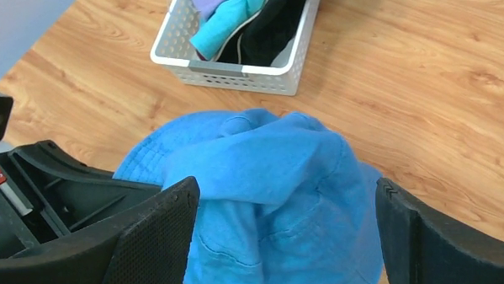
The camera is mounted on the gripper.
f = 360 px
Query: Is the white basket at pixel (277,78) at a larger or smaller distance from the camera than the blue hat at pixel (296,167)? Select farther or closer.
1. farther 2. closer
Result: 1
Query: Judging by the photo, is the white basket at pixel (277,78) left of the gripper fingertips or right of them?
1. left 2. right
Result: 1
